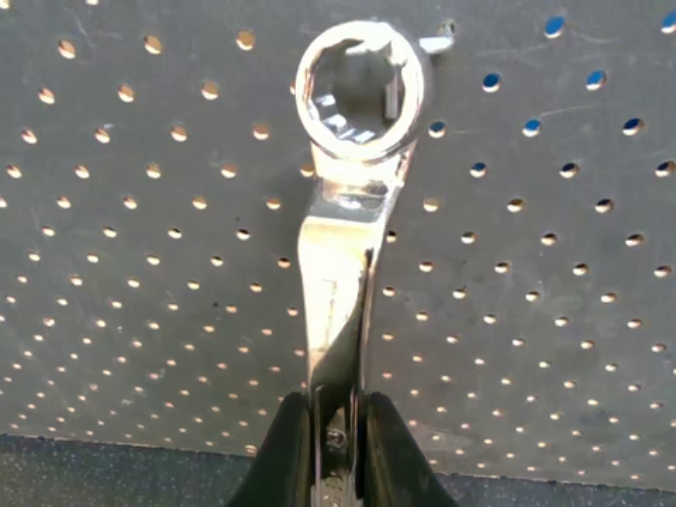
the small metal hook seen at (437, 44) distance from lens	11.6 centimetres.
the pegboard seen at (97, 254) distance from lens	17.5 centimetres.
the surface at (478, 300) distance from lens	17.1 centimetres.
the surface at (547, 96) distance from lens	12.1 centimetres.
the surface at (282, 26) distance from lens	11.6 centimetres.
the surface at (675, 296) distance from lens	16.1 centimetres.
